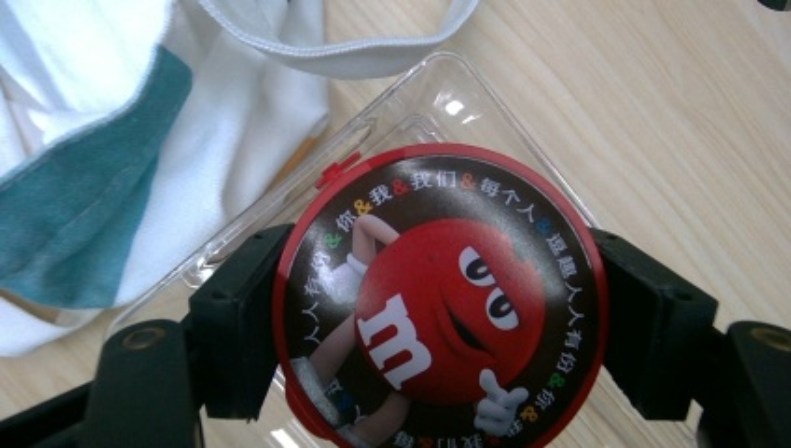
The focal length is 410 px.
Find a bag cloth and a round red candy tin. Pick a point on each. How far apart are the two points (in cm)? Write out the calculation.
Bag cloth: at (163, 107), depth ≈ 12.6 cm
Round red candy tin: at (441, 288), depth ≈ 7.5 cm
Offset in the image plane ≈ 9.4 cm
Depth offset = 12.6 − 7.5 = 5.1 cm
Total distance = √(offset in the image plane² + depth offset²) = √(9.4² + 5.1²) = 10.7 cm
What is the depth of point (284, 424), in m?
0.209
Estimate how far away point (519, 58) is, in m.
0.225
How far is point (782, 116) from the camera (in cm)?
23.8
